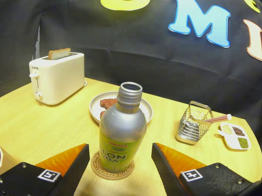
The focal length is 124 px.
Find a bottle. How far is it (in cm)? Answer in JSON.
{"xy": [122, 129], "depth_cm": 12.7}
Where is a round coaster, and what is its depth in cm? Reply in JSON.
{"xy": [112, 175], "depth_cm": 20.3}
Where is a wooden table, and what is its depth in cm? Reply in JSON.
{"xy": [34, 127], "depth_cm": 29.9}
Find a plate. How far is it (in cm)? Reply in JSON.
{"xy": [146, 110], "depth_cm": 39.1}
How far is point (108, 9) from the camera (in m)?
0.506
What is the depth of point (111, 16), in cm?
52.3
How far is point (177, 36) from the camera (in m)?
0.467
